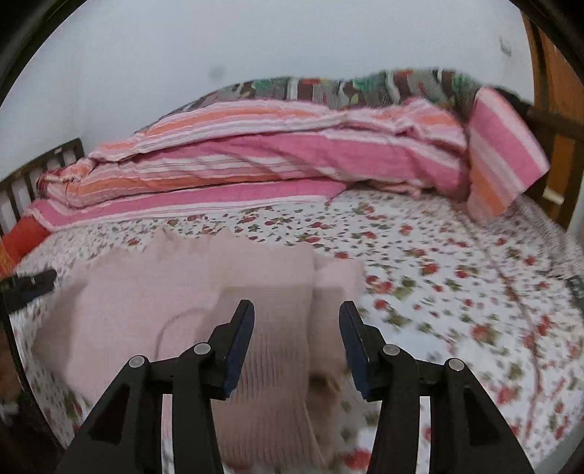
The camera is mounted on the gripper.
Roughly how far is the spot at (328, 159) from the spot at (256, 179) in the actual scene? 16.5 cm.
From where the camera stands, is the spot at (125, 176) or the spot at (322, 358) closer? The spot at (322, 358).
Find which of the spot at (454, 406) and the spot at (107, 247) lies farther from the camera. The spot at (107, 247).
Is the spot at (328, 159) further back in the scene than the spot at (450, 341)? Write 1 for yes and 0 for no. 1
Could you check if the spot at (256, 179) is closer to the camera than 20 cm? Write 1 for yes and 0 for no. 0
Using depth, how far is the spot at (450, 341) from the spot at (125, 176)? 74.8 cm.
